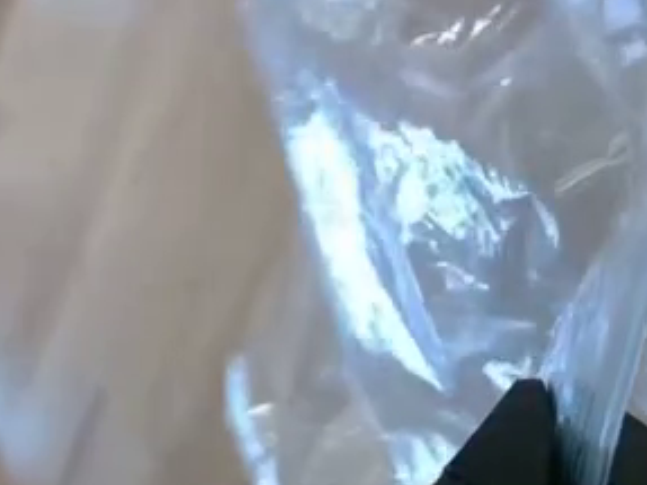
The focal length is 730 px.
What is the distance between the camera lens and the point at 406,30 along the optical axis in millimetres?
216

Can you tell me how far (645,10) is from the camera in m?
0.164

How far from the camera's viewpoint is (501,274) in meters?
0.178

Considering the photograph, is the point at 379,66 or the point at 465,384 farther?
the point at 379,66

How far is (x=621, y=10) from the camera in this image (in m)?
0.168

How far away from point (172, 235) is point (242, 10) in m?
0.087

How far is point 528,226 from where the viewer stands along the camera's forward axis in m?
0.175

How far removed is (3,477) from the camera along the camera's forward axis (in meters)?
0.368

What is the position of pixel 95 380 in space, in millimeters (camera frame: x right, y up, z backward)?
(-91, -57, -321)

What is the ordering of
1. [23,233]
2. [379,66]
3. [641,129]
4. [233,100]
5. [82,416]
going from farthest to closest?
[23,233] → [82,416] → [233,100] → [379,66] → [641,129]

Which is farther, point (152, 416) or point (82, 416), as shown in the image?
point (82, 416)

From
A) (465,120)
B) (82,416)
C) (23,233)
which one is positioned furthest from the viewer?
(23,233)

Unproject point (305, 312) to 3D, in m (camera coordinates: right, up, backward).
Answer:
(-0.005, -0.022, -0.233)

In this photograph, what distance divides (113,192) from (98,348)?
0.065 meters

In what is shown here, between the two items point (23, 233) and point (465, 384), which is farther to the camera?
point (23, 233)

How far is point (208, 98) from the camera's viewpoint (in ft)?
0.931

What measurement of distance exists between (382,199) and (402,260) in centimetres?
2.0

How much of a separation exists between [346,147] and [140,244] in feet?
0.379

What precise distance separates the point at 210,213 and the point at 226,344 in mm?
48

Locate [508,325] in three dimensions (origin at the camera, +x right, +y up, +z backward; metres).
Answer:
(0.045, -0.020, -0.173)

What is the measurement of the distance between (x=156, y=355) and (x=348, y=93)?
12.8 cm

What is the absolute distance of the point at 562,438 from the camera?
7.8 cm

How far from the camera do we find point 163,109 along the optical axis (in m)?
0.306
